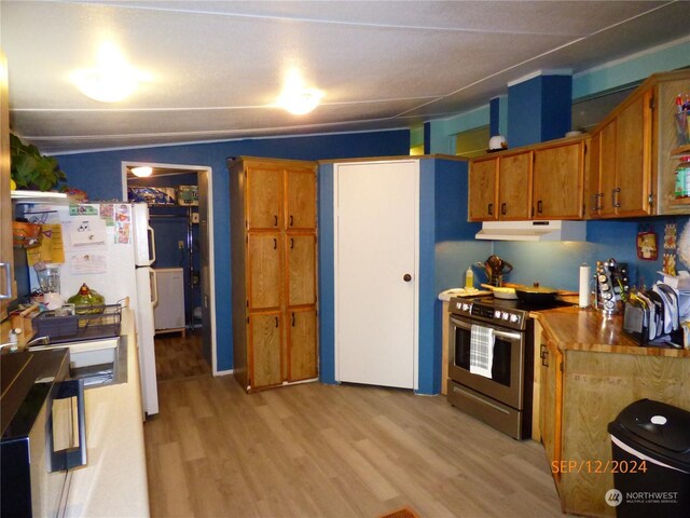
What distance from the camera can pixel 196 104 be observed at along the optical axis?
9.10 feet

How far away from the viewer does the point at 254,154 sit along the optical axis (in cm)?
465

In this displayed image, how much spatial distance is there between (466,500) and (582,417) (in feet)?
2.54

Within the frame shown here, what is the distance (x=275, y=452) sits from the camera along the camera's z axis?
2918 millimetres

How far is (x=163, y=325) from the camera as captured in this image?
5.98 meters

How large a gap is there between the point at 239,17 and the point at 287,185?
2.39 metres

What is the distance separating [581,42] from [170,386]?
14.2 feet

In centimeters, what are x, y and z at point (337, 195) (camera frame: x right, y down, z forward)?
(-7, -59, 403)

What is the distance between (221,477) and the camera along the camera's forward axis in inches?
104

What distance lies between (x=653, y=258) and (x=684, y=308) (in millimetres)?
709

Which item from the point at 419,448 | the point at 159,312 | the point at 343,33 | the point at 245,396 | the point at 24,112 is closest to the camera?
the point at 343,33

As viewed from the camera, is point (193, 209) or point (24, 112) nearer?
point (24, 112)

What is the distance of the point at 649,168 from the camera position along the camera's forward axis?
2.09 metres

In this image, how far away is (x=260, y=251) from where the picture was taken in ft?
13.0

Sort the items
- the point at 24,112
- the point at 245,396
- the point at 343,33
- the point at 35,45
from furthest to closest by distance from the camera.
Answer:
1. the point at 245,396
2. the point at 24,112
3. the point at 343,33
4. the point at 35,45

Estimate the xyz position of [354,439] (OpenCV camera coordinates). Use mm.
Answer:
(65, 1281, 3082)

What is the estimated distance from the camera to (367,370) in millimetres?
4043

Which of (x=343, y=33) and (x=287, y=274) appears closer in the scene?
(x=343, y=33)

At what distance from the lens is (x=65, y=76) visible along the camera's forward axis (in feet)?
6.48

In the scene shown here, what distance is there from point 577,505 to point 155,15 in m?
2.91

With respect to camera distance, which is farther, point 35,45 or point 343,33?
point 343,33

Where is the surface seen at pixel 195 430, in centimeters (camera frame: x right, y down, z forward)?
(-112, 128, 325)

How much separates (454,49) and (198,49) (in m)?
1.35
